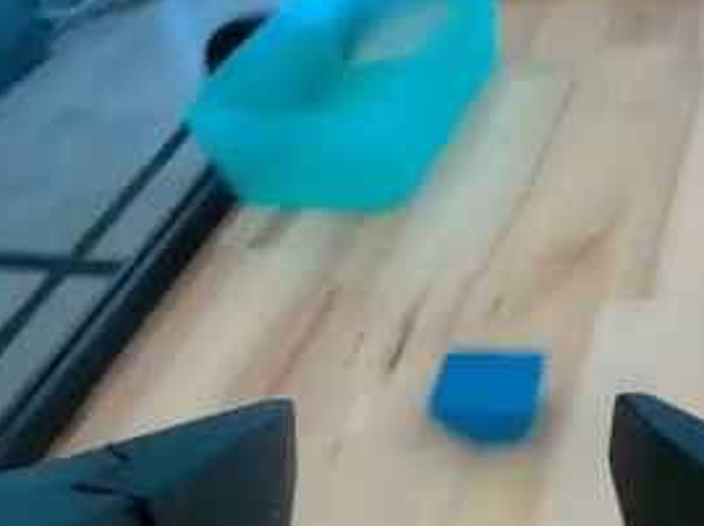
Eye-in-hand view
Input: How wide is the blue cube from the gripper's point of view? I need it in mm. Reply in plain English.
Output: It's about 41 millimeters across.
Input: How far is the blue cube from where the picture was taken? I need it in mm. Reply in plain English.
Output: The blue cube sits about 310 millimeters away.
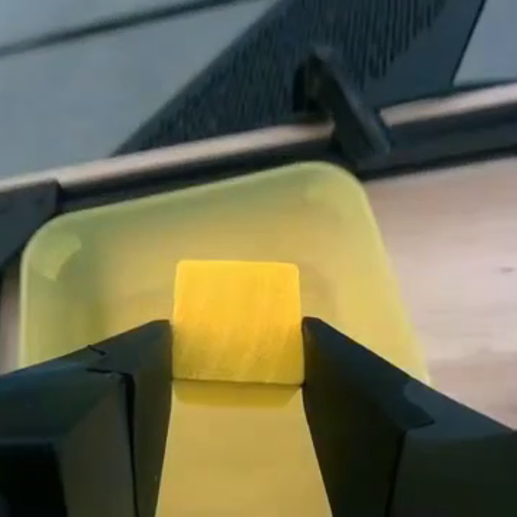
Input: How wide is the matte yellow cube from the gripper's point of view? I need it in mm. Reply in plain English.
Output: It's about 29 millimeters across.
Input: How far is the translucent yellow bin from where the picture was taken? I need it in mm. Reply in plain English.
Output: The translucent yellow bin sits about 196 millimeters away.
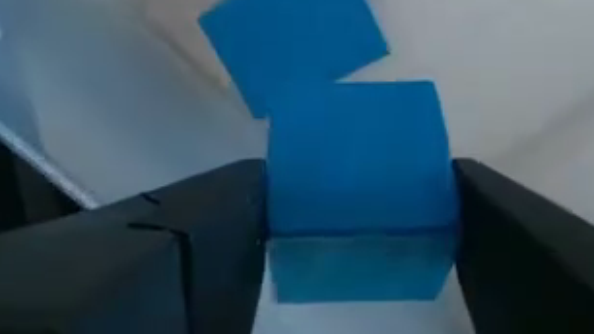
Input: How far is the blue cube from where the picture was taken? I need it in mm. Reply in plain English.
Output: The blue cube sits about 98 millimeters away.
